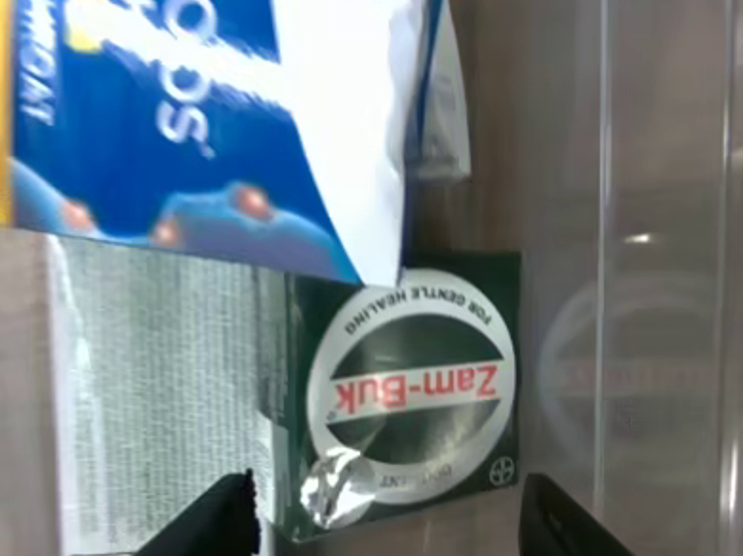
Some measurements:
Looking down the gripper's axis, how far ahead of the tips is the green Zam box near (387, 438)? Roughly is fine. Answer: 2 in.
